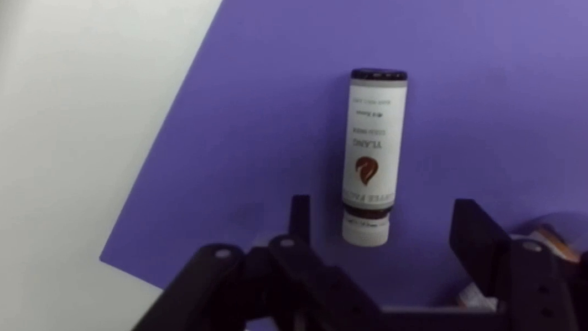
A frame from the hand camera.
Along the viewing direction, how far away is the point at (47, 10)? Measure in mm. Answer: 181 mm
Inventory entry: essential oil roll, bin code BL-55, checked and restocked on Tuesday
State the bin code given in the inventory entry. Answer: BL-55
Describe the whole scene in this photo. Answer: A slim cylindrical container with a mostly white label, a dark end and a white end lies on a purple surface, with a pale surface to the left. Dark gripper parts reach in from the bottom edge. Another object is partly visible near the lower right corner, behind the gripper.
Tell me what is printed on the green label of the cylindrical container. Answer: The label is mostly white rather than green, and it has a brown emblem and some upside-down text that includes "YLANG".
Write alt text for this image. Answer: A small labelled cylinder lies on a purple surface in front of a dark robotic gripper.
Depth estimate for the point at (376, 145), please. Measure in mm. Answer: 174 mm
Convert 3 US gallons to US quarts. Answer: Three US gallons equal 12 US quarts.
